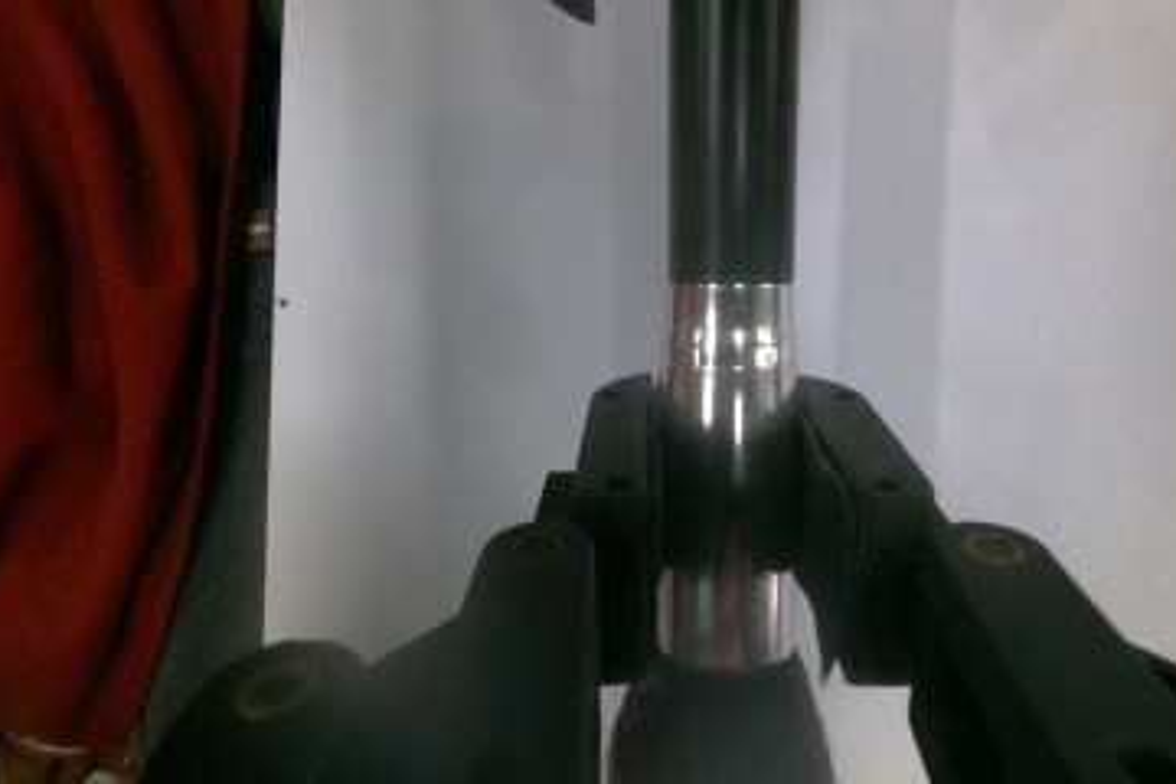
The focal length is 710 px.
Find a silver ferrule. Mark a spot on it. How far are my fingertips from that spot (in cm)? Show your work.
Where the fingertips would meet: at (714, 432), depth ≈ 11.2 cm
Silver ferrule: at (730, 367), depth ≈ 7.8 cm
Ahead = object depth − fingertip depth = 7.8 − 11.2 = -3.4 cm
Right of the fingertips ≈ -0.1 cm
Down from the fingertips ≈ -0.9 cm
Distance = √(ahead² + right² + down²) = √((-3.4)² + (-0.1)² + (-0.9)²) = 3.5 cm
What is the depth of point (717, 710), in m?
0.08
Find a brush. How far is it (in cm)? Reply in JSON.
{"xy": [720, 723], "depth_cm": 7.7}
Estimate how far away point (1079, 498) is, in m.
0.14
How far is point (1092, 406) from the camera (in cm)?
14.3
